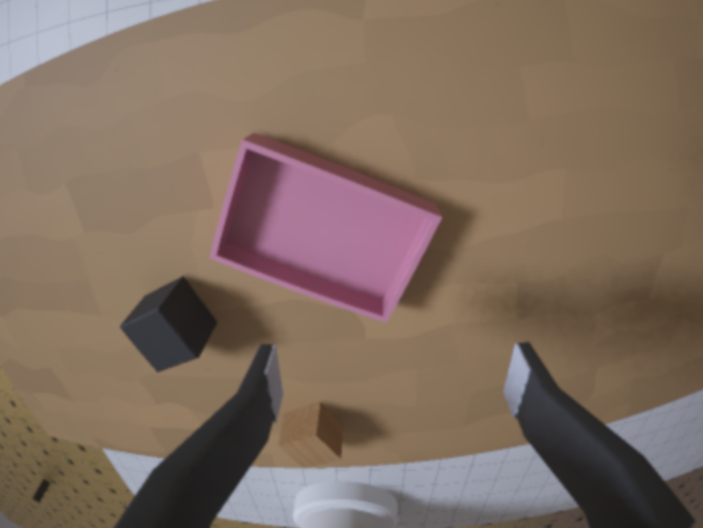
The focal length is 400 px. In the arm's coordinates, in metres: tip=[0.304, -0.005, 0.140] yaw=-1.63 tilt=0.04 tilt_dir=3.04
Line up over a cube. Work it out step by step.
Cube: at (170, 325)
Going straight down, the gripper lands at: (388, 267)
Error right in the picture ≈ -0.107 m
Error up in the picture ≈ -0.019 m
Picture right, in the arm's axes = (cos(yaw), sin(yaw)) = (cos(-1.63), sin(-1.63)) = (-0.059, -0.998)
Picture up, in the arm's axes = (-sin(yaw), cos(yaw)) = (0.998, -0.059)
Move = error right × picture right + error up × picture up = -0.107 × (-0.059, -0.998) + (-0.019) × (0.998, -0.059) = (-0.013, 0.108) m
New position = tip + move = (0.304, -0.005) + (-0.013, 0.108) = (0.291, 0.103) m
Length of the move = √((-0.013)² + 0.108²) = 0.109 m
Lined up before the move (within 0.02 m)? 0.109 ≥ 0.02, so no
